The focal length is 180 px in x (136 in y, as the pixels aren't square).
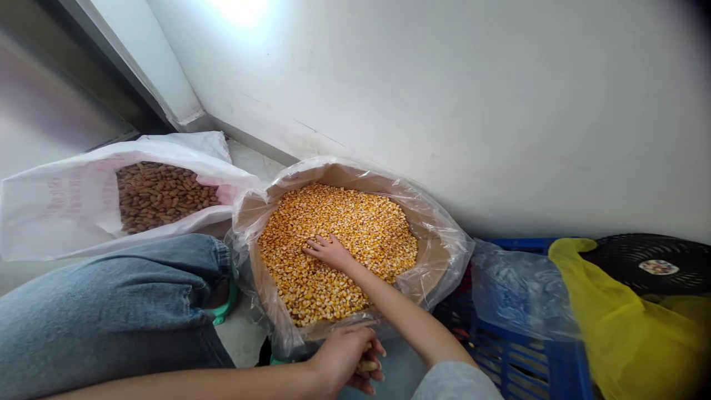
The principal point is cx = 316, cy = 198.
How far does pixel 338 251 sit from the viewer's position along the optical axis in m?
0.43

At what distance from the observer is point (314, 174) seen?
437 millimetres

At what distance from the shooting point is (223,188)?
20.15 inches

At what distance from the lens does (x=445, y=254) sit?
15.95 inches

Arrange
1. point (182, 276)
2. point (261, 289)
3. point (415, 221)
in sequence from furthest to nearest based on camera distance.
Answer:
1. point (415, 221)
2. point (261, 289)
3. point (182, 276)

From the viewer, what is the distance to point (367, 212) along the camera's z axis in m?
0.50

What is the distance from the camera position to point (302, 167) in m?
0.42

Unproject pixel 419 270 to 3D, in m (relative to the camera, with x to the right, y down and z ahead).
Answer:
(0.232, 0.217, 0.396)

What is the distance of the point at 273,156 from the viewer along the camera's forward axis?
0.72 metres

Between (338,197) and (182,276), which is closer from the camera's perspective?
(182,276)

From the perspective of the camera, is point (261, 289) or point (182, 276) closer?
point (182, 276)

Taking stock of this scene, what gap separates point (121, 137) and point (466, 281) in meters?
1.21

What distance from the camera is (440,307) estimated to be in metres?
0.49

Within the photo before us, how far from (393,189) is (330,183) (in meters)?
0.18

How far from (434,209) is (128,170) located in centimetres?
87.1

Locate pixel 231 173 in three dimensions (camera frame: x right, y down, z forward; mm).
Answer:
(-202, -79, 414)

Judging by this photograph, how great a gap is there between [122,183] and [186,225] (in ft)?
0.92

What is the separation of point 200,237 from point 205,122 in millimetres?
588

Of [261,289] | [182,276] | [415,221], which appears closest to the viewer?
[182,276]

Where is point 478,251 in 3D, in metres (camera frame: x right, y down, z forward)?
(0.398, 0.173, 0.431)

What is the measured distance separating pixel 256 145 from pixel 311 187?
0.36 metres

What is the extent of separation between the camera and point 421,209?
1.496 ft
